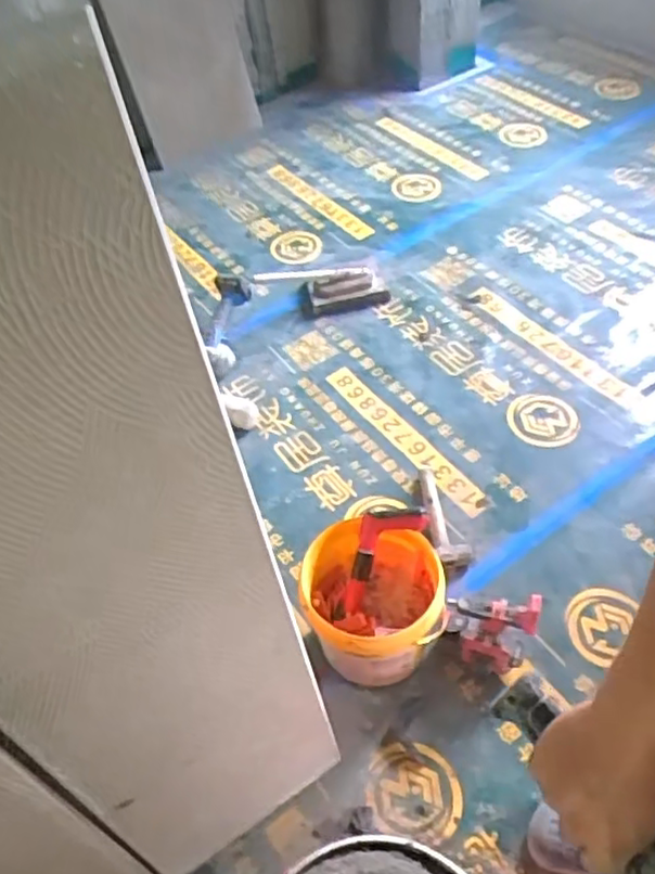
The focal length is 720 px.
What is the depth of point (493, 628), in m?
1.24
